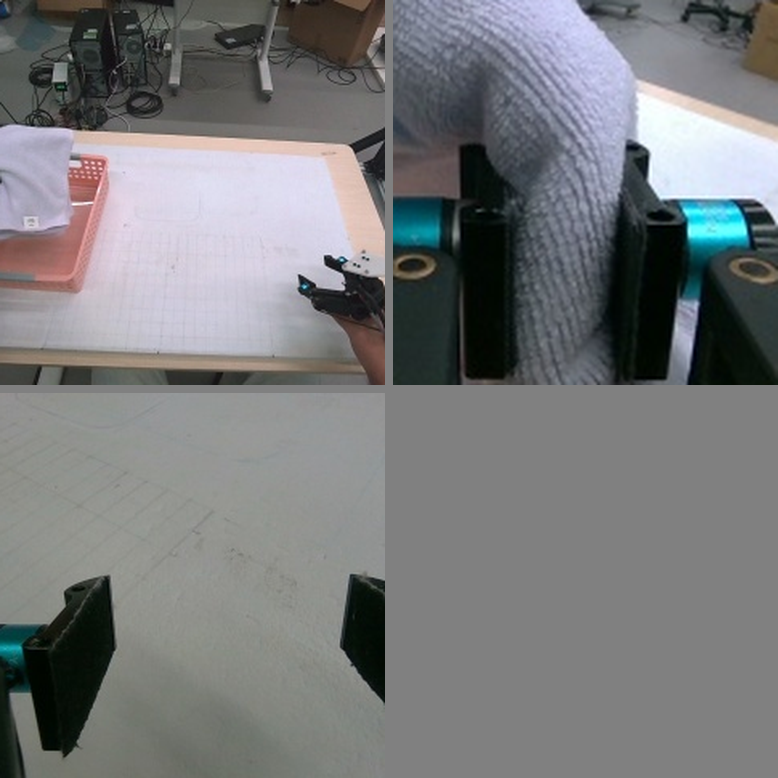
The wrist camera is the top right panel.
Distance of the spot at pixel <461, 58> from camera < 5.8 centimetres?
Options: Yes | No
No
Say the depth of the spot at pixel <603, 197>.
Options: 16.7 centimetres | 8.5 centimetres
8.5 centimetres
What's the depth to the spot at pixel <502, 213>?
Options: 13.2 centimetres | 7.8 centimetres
7.8 centimetres
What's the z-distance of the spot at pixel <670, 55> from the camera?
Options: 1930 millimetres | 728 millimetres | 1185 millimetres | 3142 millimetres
3142 millimetres
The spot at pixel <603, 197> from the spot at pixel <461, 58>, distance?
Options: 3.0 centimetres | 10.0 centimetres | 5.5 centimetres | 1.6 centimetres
3.0 centimetres
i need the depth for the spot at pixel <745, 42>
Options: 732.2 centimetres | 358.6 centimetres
358.6 centimetres
